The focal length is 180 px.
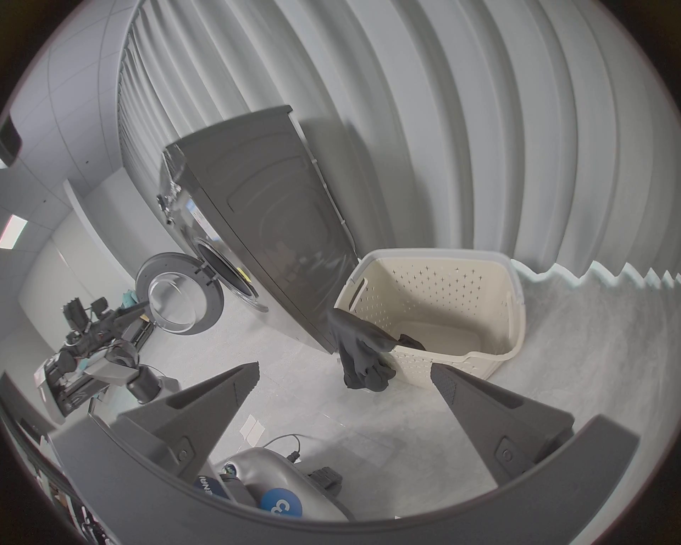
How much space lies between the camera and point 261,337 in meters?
0.974

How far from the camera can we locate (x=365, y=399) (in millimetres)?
546

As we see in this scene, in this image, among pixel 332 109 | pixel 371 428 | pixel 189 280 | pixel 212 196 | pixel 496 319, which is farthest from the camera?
pixel 189 280

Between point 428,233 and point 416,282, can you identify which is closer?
point 416,282

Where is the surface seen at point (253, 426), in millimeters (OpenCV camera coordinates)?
(-370, 653, 588)

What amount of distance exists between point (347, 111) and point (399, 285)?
25.03 inches

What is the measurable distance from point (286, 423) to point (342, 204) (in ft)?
3.005

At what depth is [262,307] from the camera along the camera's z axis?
26.67 inches

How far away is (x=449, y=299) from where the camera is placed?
19.96 inches

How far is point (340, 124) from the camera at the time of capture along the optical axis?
23.20 inches

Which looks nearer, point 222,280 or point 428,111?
point 428,111

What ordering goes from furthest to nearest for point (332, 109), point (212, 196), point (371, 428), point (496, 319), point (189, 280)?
point (189, 280), point (332, 109), point (371, 428), point (496, 319), point (212, 196)

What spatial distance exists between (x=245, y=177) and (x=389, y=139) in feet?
1.581

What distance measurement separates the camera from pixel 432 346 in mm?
583

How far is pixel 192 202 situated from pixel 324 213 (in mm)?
404

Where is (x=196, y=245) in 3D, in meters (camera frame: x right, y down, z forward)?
(-0.534, -0.100, 0.566)

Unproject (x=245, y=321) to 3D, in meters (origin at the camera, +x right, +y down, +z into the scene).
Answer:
(-0.660, 0.337, 1.155)

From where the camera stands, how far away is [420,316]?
2.101 ft

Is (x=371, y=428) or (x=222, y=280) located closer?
(x=371, y=428)

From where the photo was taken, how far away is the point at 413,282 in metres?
0.538

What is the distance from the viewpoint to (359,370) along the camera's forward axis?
1.289 feet

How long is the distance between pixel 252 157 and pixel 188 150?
0.520 feet

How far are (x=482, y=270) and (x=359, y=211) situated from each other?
1.844ft
